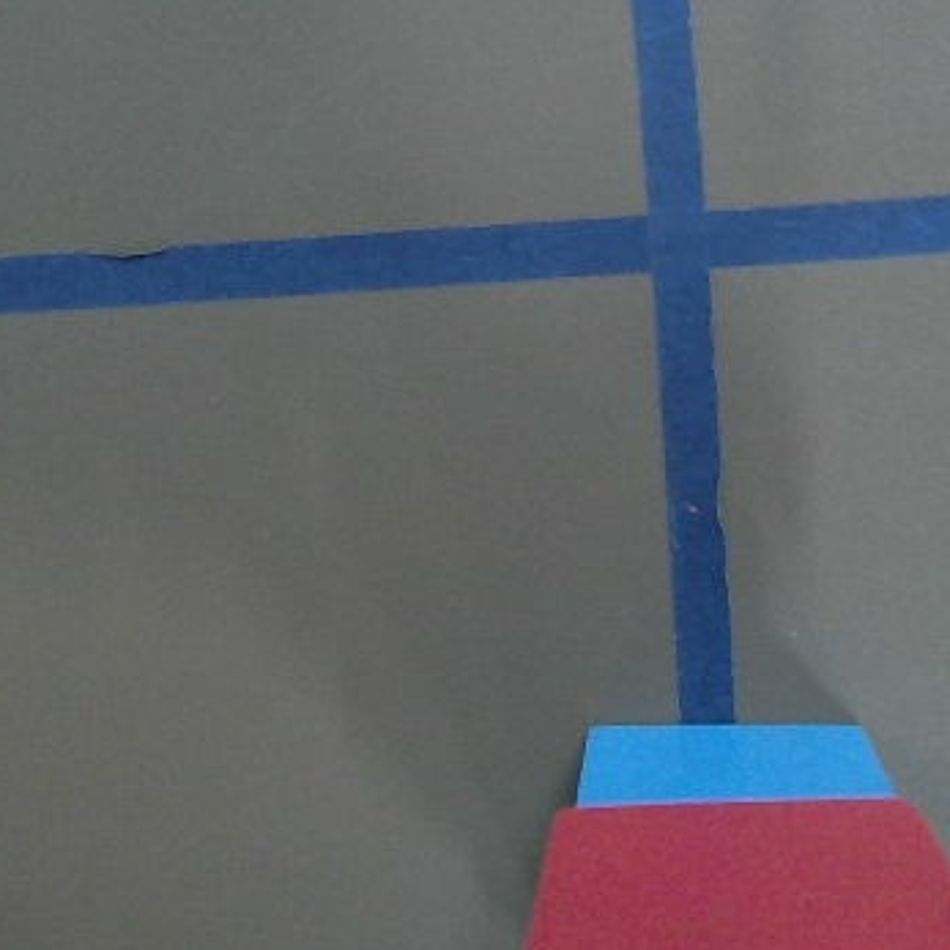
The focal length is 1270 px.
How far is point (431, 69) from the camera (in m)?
0.221
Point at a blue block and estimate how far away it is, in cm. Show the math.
Location: (724, 756)
Edges: (584, 766), (880, 766)
Size in the image = 880 − 584 = 296 px
Physical size ≈ 4.8 cm
Depth = focal length × physical size / size in the image = 1270 × 4.8 / 296 = 20.6 cm
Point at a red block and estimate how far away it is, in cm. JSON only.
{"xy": [825, 896], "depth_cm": 15.3}
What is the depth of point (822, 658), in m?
0.224
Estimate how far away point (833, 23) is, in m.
0.220
